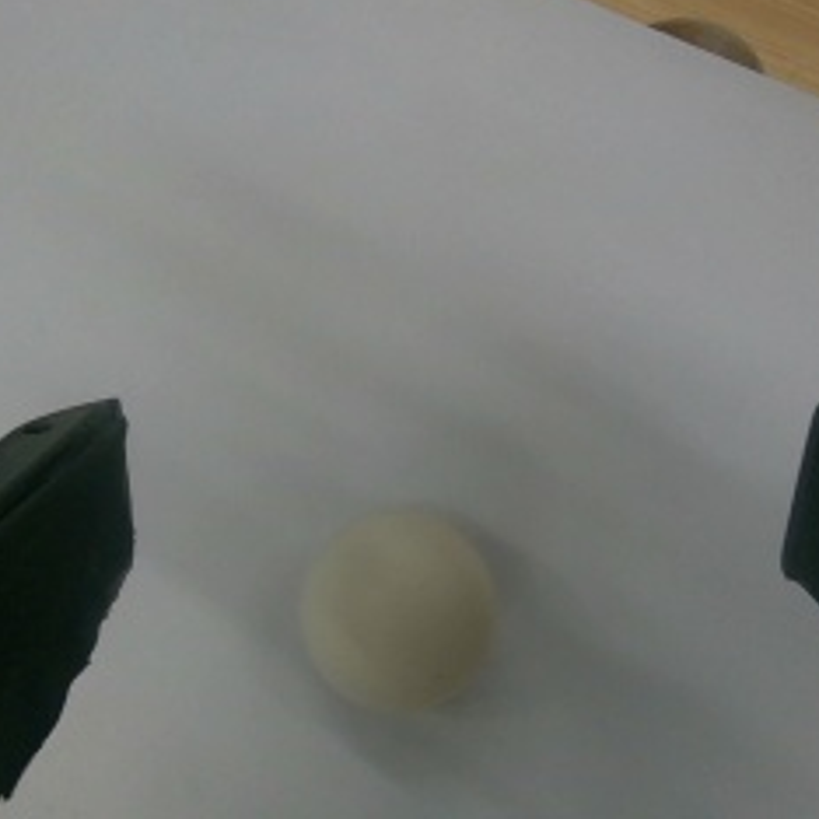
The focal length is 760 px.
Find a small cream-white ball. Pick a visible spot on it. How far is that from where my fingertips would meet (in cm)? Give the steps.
Where the fingertips would meet: pixel (439, 456), depth ≈ 11.2 cm
Small cream-white ball: pixel (397, 607), depth ≈ 17.3 cm
Forward = object depth - fingertip depth = 17.3 - 11.2 = 6.1 cm
Right of the fingertips ≈ -0.5 cm
Down from the fingertips ≈ 3.9 cm
Distance = sqrt(forward^2 + right^2 + down^2) = sqrt(6.1^2 + (-0.5)^2 + 3.9^2) = 7.3 cm
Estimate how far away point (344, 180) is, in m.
0.222
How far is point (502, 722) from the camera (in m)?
0.166
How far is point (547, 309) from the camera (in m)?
0.206
